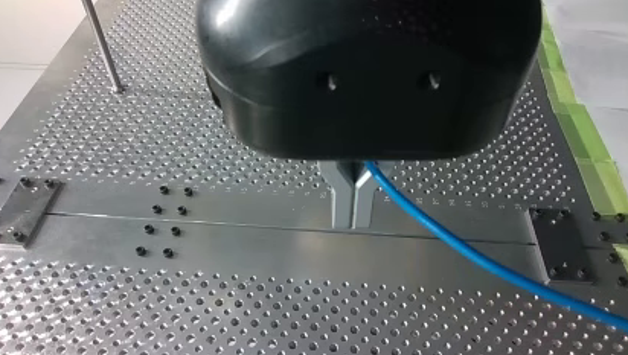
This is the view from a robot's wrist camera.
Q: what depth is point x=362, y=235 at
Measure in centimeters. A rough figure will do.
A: ~54cm.
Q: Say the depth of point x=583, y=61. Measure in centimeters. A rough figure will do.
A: ~78cm.
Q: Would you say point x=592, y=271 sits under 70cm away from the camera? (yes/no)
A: Yes.
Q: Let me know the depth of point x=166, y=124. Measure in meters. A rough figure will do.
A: ~0.66m.
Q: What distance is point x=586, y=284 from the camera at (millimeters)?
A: ~496mm.
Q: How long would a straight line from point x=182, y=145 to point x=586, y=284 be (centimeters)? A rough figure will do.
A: ~52cm.
